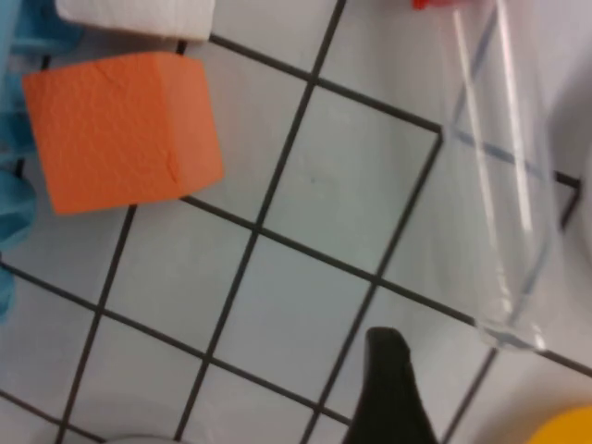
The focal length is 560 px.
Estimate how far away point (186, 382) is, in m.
0.202
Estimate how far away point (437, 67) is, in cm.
16.7
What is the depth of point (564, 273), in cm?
17.2
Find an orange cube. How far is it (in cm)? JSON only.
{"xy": [124, 129], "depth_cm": 14.2}
